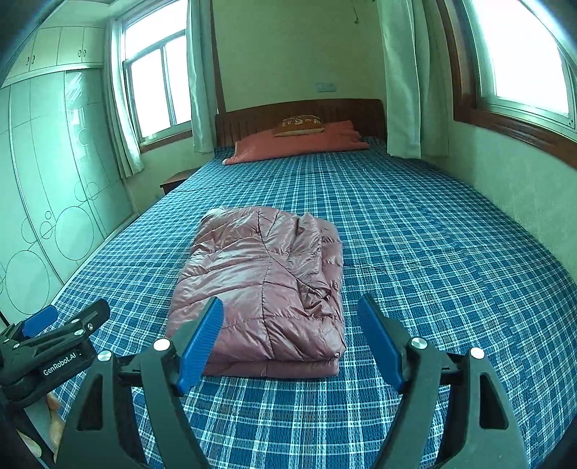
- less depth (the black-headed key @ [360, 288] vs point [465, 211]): black-headed key not found
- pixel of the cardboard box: not in this picture
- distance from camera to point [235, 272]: 33.5 cm
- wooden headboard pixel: [337, 109]
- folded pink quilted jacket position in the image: [259, 281]
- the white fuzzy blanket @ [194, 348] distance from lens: no white fuzzy blanket in view
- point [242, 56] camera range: 143.5 cm
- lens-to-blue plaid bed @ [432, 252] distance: 42.2 cm
